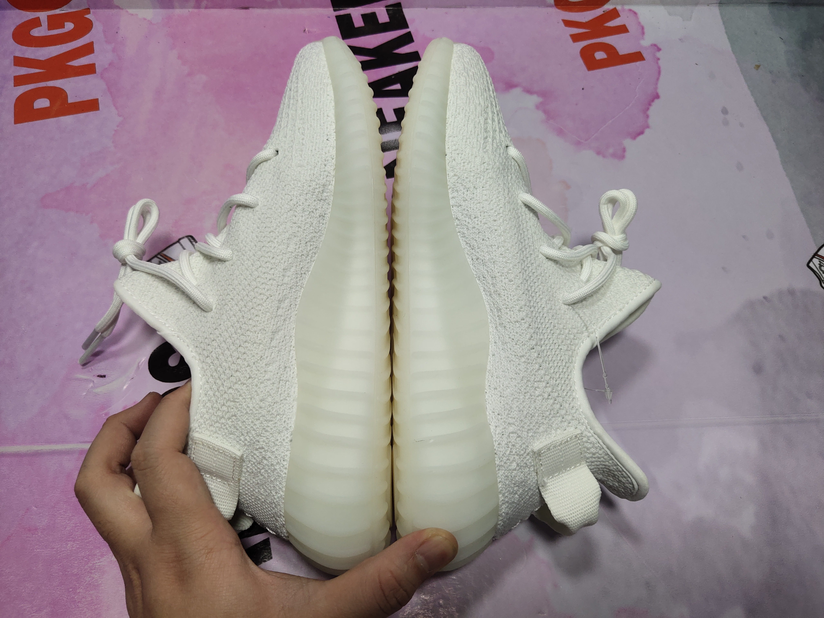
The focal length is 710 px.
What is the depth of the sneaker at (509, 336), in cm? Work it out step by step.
Opposite edges: (461, 44), (461, 566)
Physical size across the line of sight: about 27.4 cm
Size in the image = 566 - 44 = 522 px
Distance = focal length * physical size / size in the image = 710 * 27.4 / 522 = 37.3 cm
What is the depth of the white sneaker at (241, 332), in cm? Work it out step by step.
Opposite edges: (315, 41), (331, 568)
Physical size across the line of sight: about 27.3 cm
Size in the image = sqrt((331 - 315)^2 + (568 - 41)^2) = 527 px
Distance = focal length * physical size / size in the image = 710 * 27.3 / 527 = 36.8 cm
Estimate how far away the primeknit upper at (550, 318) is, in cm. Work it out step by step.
Opposite edges: (454, 43), (522, 520)
Physical size across the line of sight: about 25.5 cm
Size in the image = sqrt((522 - 454)^2 + (520 - 43)^2) = 482 px
Distance = focal length * physical size / size in the image = 710 * 25.5 / 482 = 37.6 cm
